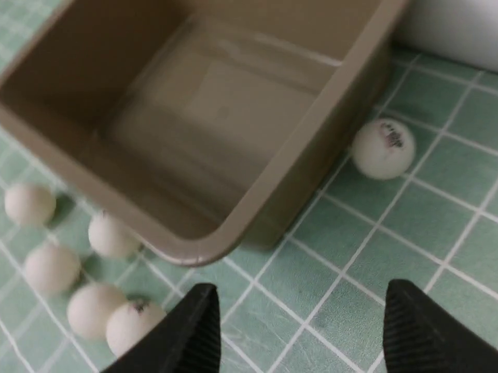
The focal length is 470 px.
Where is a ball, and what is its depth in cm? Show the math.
Pixel: (384, 143)
Edge pixels: (351, 149), (414, 149)
Span in the image = 414 - 351 = 63 px
Real span ≈ 3.8 cm
Distance = focal length * real span / span in the image = 470 * 3.8 / 63 = 28.3 cm
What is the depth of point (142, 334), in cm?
28.1
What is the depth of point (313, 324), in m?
0.28
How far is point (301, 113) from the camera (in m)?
0.35
